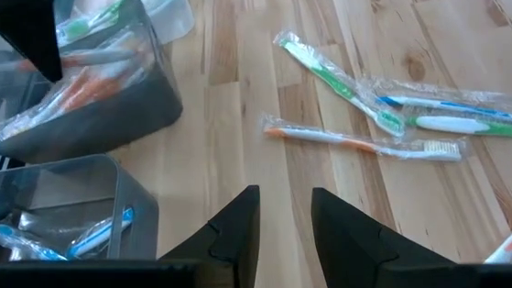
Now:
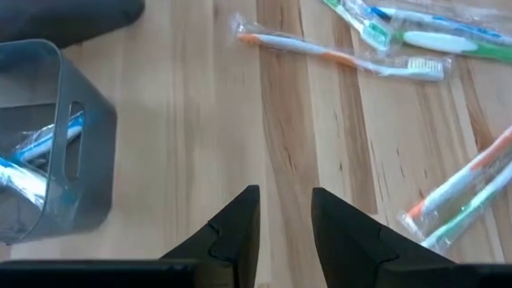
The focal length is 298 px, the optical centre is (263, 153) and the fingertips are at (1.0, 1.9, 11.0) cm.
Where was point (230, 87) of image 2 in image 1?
[259, 177]
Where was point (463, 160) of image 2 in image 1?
[496, 238]
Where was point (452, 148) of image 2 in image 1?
[483, 226]
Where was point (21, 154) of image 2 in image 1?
[75, 249]
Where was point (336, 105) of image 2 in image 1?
[361, 189]
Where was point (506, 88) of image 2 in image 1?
out of view
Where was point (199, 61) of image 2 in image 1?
[230, 155]
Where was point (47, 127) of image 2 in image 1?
[99, 223]
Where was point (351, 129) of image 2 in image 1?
[377, 212]
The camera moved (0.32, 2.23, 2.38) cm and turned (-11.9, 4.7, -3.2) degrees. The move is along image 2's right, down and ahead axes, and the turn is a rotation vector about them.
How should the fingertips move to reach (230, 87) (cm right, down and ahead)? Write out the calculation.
In image 1: (259, 177)
Lens distortion: small
With the camera's turn undone = (259, 177) rotated by (11.9, -4.7, 3.2) degrees = (235, 114)
Shift in y = 114 - 87 = 27 px
Pixels from centre = 114 - 153 = -39 px
Depth = (focal length * move down - pixels from centre * move ahead) / shift = (298 * 2.23 - (-39) * 2.38) / 27 = (664.54 - (-92.82)) / 27 = 757.36 / 27 = 28.1 cm
Right of the camera = (x - centre x) * depth / focal length = (230 - 263) * 28.1 / 298 = -3.1 cm
Down from the camera = (y - centre y) * depth / focal length = (87 - 153) * 28.1 / 298 = -6.2 cm
From the fingertips = (right, down, depth) - fingertips = (-3.1, -6.2, 28.1) - (1.0, 1.9, 11.0) = (-4.1, -8.1, 17.1) cm
Would closing now pinch that exact spot? no
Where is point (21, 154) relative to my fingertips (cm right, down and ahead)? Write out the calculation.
In image 1: (75, 249)
Lens distortion: small
With the camera's turn undone = (75, 249) rotated by (11.9, -4.7, 3.2) degrees = (44, 176)
Shift in x = 44 - 21 = 23 px
Pixels from centre = 44 - 263 = -219 px
Depth = (focal length * move right - pixels from centre * move ahead) / shift = (298 * 0.32 - (-219) * 2.38) / 23 = (95.36 - (-521.22)) / 23 = 616.58 / 23 = 26.8 cm
Right of the camera ~ -22.1 cm
Down from the camera ~ 0.1 cm
From the fingertips = (right, down, depth) - fingertips = (-22.1, 0.1, 26.8) - (1.0, 1.9, 11.0) = (-23.1, -1.8, 15.8) cm
Would closing now pinch that exact spot? no
